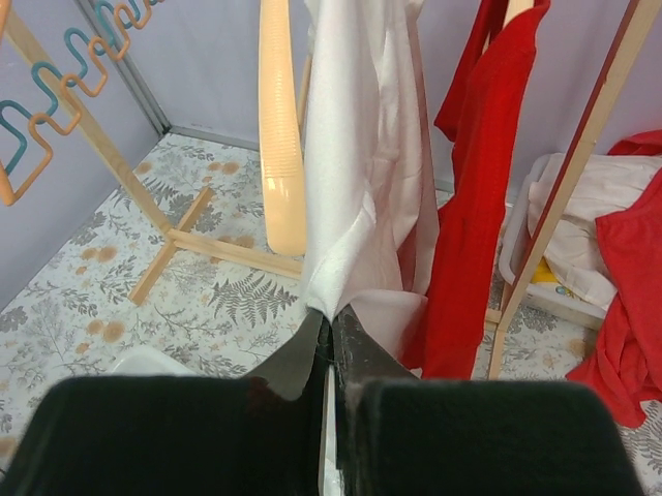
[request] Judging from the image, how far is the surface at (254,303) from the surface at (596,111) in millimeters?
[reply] 544 millimeters
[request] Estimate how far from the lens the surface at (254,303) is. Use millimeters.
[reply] 683 millimeters
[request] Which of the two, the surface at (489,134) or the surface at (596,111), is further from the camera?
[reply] The surface at (596,111)
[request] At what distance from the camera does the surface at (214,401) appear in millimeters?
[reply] 33 millimeters
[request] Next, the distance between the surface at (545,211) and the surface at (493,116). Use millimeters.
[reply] 240 millimeters
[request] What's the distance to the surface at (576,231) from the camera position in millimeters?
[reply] 531 millimeters
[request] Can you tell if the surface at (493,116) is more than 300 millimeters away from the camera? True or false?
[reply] False
